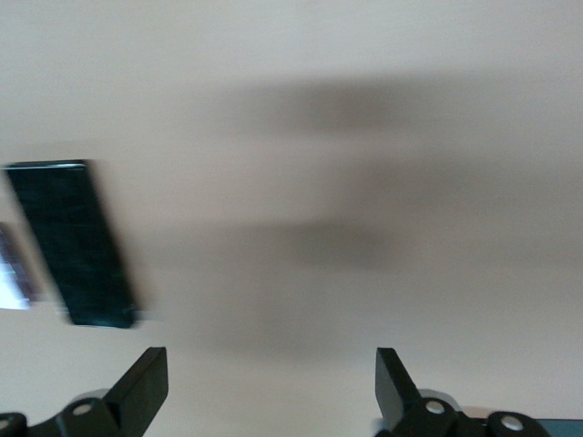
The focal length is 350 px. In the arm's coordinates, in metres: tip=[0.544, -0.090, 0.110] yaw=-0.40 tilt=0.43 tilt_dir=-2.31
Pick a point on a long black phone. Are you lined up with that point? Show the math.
Long black phone: at (56, 190)
Going straight down, the gripper lands at: (303, 230)
Offset right in the picture ≈ -0.191 m
Offset up in the picture ≈ 0.029 m
Picture right, in the arm's axes = (cos(yaw), sin(yaw)) = (cos(-0.40), sin(-0.40)) = (0.921, -0.389)
Picture up, in the arm's axes = (-sin(yaw), cos(yaw)) = (0.389, 0.921)
Move = offset right · picture right + offset up · picture up = -0.191 · (0.921, -0.389) + 0.029 · (0.389, 0.921) = (-0.165, 0.101) m
Target = tip + move = (0.544, -0.090) + (-0.165, 0.101) = (0.379, 0.011) m
Distance to move = √((-0.165)² + 0.101²) = 0.193 m
Lined up (within 0.02 m)? 0.193 ≥ 0.02, so no
